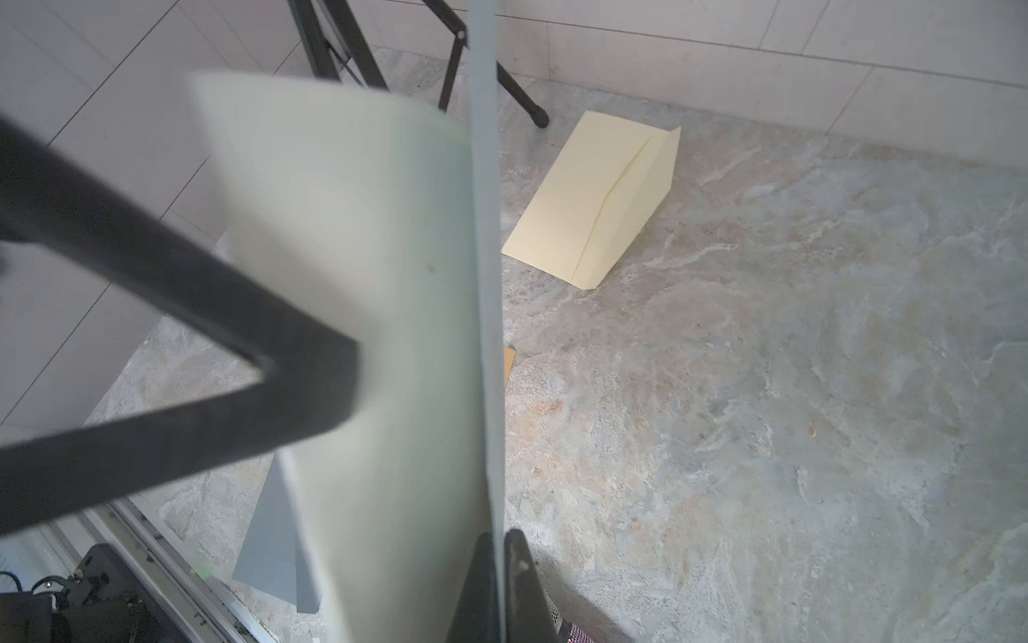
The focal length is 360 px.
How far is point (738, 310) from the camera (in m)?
0.362
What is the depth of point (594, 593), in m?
0.313
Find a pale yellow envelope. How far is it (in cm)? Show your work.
Location: (601, 207)
Opposite edges: (552, 275), (643, 124)
Apparent size = √((643 − 552)² + (275 − 124)²) = 176 px
Actual size ≈ 22.2 cm
Distance = focal length × actual size ÷ apparent size = 360 × 22.2 ÷ 176 = 45.4 cm
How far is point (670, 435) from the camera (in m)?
0.340
